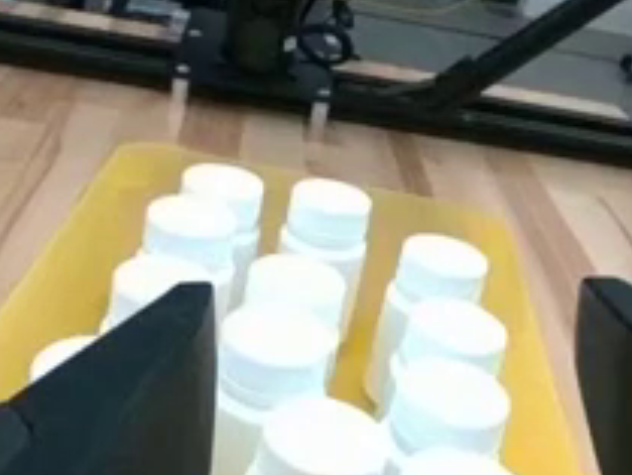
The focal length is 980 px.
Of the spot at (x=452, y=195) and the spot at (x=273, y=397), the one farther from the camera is the spot at (x=452, y=195).
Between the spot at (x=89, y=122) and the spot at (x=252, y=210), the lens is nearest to the spot at (x=252, y=210).
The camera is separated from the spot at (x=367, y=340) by 47 cm.
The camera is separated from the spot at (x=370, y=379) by 43 cm.
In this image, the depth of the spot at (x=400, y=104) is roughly 76 cm.
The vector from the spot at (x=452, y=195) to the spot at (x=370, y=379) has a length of 26 cm.
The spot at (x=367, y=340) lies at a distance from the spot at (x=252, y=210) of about 9 cm.
